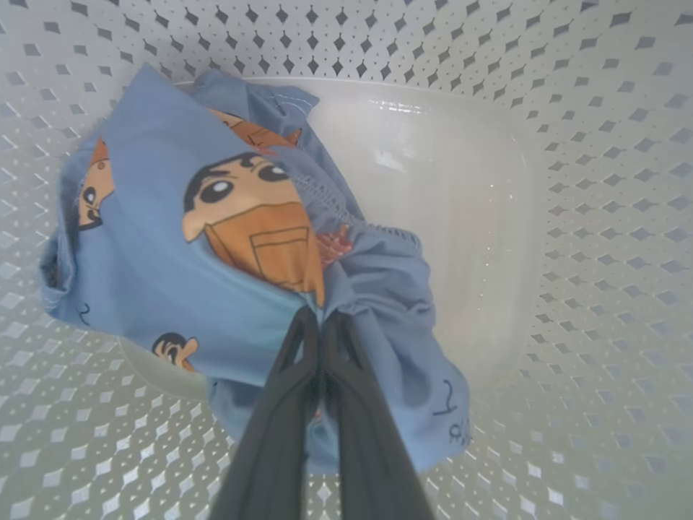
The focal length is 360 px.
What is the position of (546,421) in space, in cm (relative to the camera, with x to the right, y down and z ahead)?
(9.2, 7.5, 16.7)

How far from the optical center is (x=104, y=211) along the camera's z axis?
11.9 centimetres

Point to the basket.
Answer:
(593, 181)

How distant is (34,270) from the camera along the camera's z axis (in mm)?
128

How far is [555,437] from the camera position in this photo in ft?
0.52

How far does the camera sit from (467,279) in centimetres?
19.5

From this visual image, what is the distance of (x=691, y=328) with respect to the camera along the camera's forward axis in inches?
4.65

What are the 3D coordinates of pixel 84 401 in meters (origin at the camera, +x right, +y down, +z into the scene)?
(-0.115, 0.063, 0.149)

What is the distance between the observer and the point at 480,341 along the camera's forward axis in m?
0.20

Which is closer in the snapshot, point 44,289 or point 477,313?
point 44,289

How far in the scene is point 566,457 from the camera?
153 millimetres

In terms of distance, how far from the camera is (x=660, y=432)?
12.6 cm

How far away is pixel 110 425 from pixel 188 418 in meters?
0.04

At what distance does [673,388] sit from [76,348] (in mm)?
237

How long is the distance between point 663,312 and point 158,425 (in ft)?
0.71

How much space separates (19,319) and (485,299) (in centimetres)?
21.2
